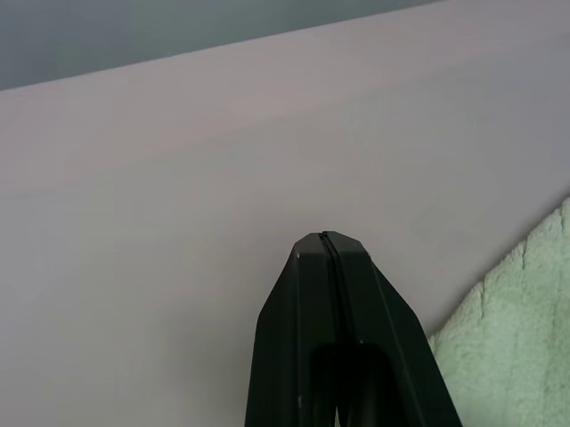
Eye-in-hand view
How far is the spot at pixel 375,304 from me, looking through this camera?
About 2.5 inches
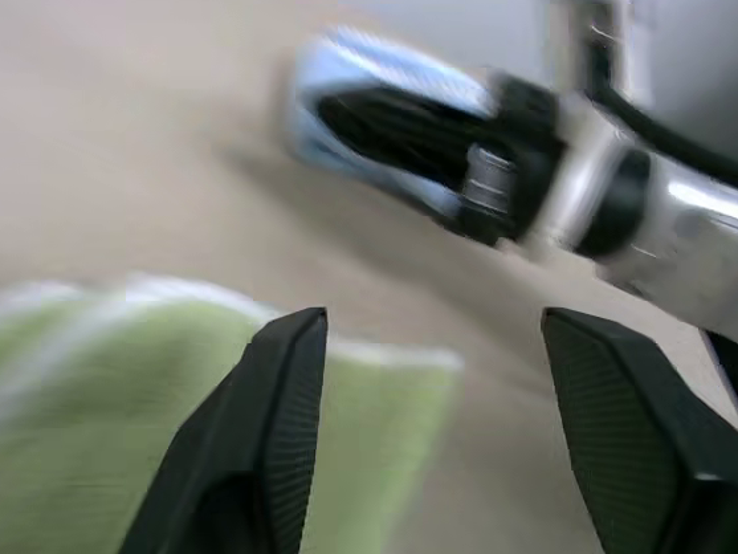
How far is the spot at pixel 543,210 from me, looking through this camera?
About 7.6 inches
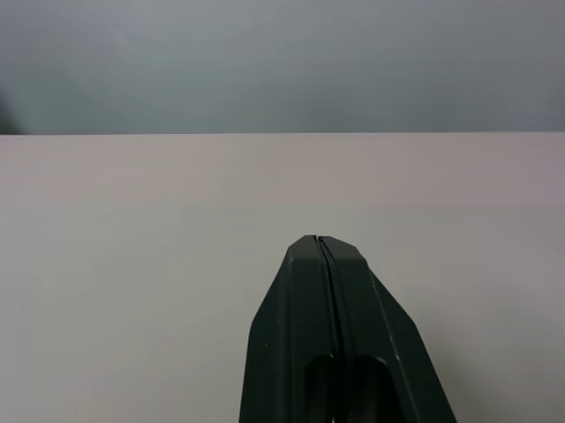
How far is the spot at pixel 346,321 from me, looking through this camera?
About 2.5 inches
